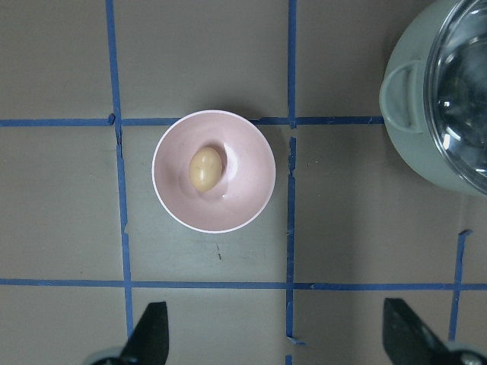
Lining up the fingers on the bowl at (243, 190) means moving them 1.7 cm to the left and 1.3 cm up.
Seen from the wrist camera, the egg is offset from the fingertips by 6.7 cm to the left.
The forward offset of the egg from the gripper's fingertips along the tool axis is 29.1 cm.
